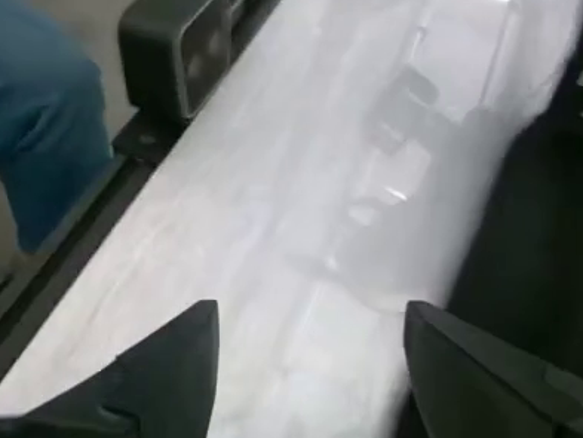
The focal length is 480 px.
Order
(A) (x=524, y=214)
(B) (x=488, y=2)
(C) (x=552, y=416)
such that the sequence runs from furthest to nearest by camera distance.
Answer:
(B) (x=488, y=2) > (A) (x=524, y=214) > (C) (x=552, y=416)

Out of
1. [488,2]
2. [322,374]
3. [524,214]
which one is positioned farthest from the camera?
[488,2]

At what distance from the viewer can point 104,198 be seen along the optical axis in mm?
192

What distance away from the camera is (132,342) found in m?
0.160

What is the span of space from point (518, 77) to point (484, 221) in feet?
0.347

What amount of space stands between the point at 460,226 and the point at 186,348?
0.527 ft

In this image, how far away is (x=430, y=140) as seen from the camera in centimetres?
23.4

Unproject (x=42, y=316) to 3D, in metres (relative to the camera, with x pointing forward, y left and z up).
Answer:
(0.159, 0.086, -0.034)

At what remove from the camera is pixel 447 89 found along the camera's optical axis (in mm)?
255

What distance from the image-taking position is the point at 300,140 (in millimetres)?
221

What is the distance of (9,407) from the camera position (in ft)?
0.465

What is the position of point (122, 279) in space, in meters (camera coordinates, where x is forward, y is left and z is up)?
(0.172, 0.062, -0.022)

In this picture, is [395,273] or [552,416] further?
[395,273]

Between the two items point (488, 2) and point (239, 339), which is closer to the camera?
point (239, 339)

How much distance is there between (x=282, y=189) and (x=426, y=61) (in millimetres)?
121

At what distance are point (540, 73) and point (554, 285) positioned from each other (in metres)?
0.137

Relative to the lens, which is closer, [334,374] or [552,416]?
[552,416]

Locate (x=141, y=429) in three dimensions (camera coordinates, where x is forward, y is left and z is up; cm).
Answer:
(5.6, 1.8, -2.5)

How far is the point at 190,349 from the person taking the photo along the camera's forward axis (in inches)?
3.06

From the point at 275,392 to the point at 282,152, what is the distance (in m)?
0.105

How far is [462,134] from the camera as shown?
24.0cm

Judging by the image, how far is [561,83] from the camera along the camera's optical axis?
0.780ft
